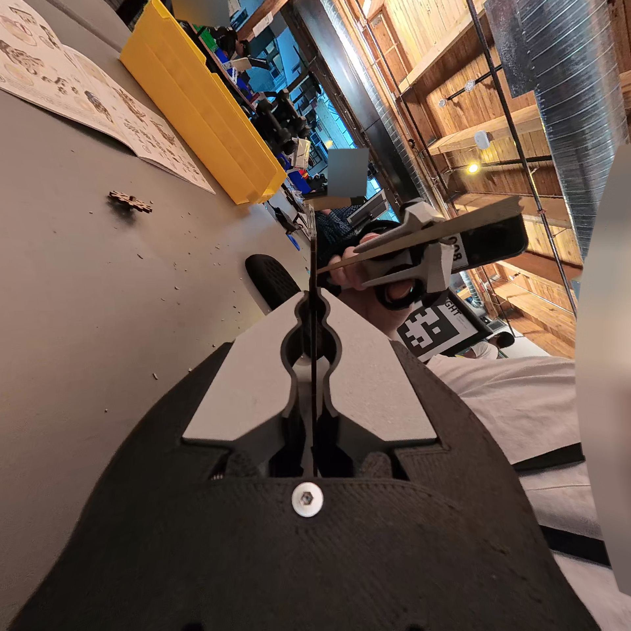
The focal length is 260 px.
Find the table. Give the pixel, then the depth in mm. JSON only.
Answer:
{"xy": [85, 307], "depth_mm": 144}

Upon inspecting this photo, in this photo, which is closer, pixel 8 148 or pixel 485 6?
pixel 8 148

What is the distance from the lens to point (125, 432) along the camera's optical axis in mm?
126

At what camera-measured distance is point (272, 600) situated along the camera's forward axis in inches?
1.54

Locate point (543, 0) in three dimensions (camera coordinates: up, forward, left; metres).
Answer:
(1.967, 1.651, -1.421)

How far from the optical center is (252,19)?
4762mm

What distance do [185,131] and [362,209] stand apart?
5.107 ft

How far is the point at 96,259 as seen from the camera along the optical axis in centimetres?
16.7

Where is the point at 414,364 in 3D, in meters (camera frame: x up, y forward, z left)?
(-0.016, 0.086, -0.032)

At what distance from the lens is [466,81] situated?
12.797ft

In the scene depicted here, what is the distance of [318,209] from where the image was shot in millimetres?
1558

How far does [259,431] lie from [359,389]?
30 millimetres

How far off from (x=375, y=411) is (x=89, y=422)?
0.126 m

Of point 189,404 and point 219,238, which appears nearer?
point 189,404

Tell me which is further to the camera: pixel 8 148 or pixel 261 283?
pixel 261 283

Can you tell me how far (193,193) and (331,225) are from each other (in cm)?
178.3

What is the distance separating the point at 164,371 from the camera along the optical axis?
0.533 ft

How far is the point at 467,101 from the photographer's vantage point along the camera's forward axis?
413.8 centimetres
